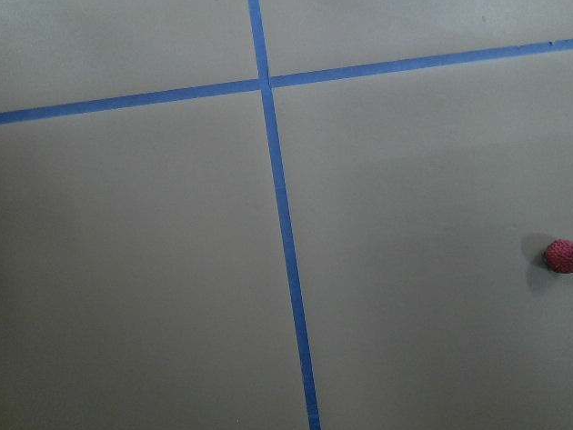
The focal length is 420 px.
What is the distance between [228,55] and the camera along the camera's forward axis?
0.379 meters

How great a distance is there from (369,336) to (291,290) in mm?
83

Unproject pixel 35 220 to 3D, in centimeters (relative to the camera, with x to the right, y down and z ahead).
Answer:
(-22.2, 0.5, 37.2)

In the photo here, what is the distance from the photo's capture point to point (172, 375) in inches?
14.80

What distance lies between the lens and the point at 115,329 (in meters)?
0.374

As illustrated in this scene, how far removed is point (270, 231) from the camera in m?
0.380

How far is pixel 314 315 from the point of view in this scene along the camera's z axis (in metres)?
0.382

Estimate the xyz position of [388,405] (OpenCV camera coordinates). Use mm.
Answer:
(93, 173, 383)

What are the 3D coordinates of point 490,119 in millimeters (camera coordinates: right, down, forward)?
(187, -88, 388)

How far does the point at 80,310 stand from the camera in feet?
1.225

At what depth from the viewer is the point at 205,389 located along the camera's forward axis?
14.84 inches

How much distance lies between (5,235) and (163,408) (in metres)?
0.207

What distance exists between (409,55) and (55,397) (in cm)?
44.0

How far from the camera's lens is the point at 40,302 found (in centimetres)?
37.2

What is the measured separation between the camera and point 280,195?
15.00 inches

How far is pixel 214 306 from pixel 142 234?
91mm

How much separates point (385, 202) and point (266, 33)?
186 millimetres
